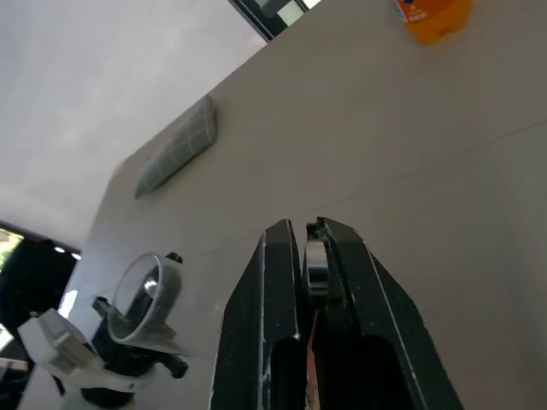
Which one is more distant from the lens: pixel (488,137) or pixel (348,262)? Pixel (488,137).
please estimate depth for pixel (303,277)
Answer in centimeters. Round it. About 7 centimeters.
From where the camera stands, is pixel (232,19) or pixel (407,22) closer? Pixel (407,22).
